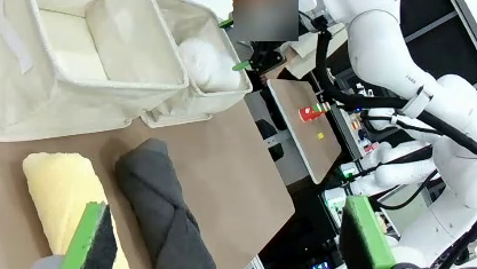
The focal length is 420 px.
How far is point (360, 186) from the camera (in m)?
2.004
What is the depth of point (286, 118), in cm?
205.1
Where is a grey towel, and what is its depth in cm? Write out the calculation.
Position in the image: (167, 215)
Opposite edges: (139, 228), (188, 208)
Size in pixels = sqrt((188 - 139)^2 + (228 - 208)^2) = 53 px
True size: about 7.2 cm
Distance from the camera = focal length * true size / size in pixels = 420 * 7.2 / 53 = 57.1 cm
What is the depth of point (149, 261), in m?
0.534
